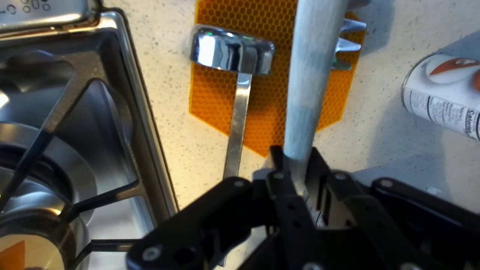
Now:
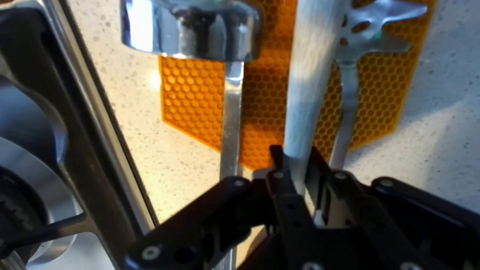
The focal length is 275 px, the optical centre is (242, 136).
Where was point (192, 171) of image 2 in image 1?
[205, 152]
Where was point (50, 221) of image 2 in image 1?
[77, 201]
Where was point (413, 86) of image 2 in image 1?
[351, 90]
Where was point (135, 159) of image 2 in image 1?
[163, 143]
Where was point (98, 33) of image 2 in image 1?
[148, 50]
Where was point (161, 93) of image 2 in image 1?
[190, 93]
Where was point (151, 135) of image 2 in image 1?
[177, 124]
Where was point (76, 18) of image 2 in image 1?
[133, 38]
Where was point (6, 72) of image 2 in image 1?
[103, 77]
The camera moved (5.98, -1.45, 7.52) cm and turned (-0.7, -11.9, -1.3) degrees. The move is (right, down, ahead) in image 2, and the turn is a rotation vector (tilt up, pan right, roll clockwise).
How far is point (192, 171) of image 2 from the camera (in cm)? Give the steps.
Same point in image 1: (205, 152)
Lens distortion: small
With the camera's turn undone = (205, 152) rotated by (0.7, 11.9, 1.3) degrees = (262, 148)
Shift in x = 262 - 192 = 70 px
Pixels from centre = 262 - 242 = 20 px
Depth = (focal length × move right - pixels from centre × move ahead) / shift = (275 × 5.98 - 20 × 7.52) / 70 = (1644.5 - 150.4) / 70 = 1494.1 / 70 = 21.3 cm
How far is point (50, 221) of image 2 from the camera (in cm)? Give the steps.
Same point in image 1: (77, 201)
Lens distortion: small
With the camera's turn undone = (77, 201) rotated by (0.7, 11.9, 1.3) degrees = (146, 189)
Shift in x = 146 - 50 = 96 px
Pixels from centre = 146 - 242 = -96 px
Depth = (focal length × move right - pixels from centre × move ahead) / shift = (275 × 5.98 - (-96) × 7.52) / 96 = (1644.5 - (-721.92)) / 96 = 2366.42 / 96 = 24.7 cm
